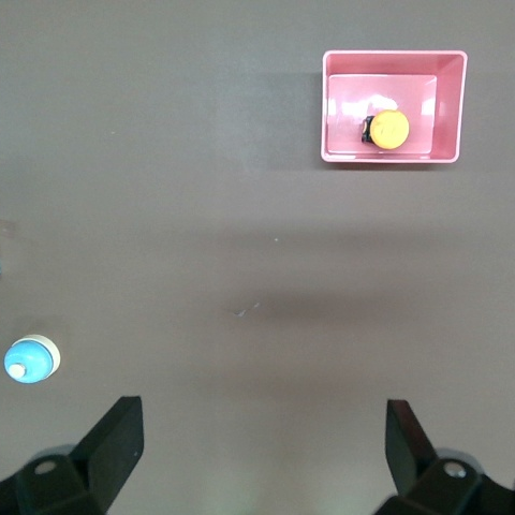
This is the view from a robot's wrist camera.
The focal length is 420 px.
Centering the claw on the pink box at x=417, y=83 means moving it one hundred fifty-seven millimetres right and two hundred twenty-seven millimetres up.
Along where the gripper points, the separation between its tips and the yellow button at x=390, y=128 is two hundred seventy-one millimetres.
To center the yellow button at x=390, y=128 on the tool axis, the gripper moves one hundred eight millimetres right and one hundred sixty-one millimetres up.
